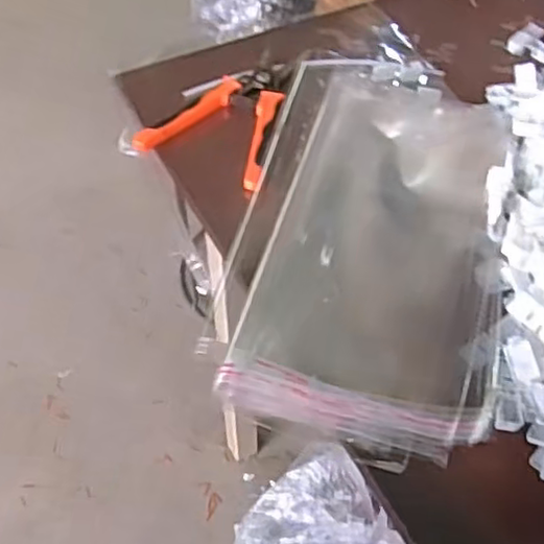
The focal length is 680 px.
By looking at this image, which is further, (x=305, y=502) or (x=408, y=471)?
(x=305, y=502)

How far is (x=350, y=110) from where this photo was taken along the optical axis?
656mm

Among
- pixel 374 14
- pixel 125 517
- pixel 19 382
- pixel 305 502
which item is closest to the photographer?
pixel 374 14

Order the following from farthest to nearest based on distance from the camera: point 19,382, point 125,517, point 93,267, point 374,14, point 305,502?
point 93,267
point 19,382
point 125,517
point 305,502
point 374,14

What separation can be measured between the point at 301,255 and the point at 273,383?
0.131 meters

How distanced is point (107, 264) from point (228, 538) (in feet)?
2.141

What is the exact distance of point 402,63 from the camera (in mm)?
718

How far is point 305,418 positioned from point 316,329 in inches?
3.63

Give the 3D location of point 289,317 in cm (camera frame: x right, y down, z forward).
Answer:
(1.5, 3.7, 55.5)

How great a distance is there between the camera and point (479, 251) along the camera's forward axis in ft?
1.812

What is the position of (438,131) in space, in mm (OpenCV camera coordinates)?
(162, -137, 642)

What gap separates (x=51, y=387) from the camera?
1302 millimetres

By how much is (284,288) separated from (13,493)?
815 millimetres

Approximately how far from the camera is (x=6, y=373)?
1334 mm

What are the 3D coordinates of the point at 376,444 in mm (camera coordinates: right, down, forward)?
(72, 118, 469)

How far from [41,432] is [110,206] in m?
0.586

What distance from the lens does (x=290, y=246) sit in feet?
1.898

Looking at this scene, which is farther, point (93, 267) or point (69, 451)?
point (93, 267)

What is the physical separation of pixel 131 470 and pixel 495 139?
848mm

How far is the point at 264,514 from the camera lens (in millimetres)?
1055

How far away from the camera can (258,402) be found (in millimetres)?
485

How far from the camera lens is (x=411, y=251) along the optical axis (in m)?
0.572

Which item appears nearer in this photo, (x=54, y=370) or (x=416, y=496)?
(x=416, y=496)
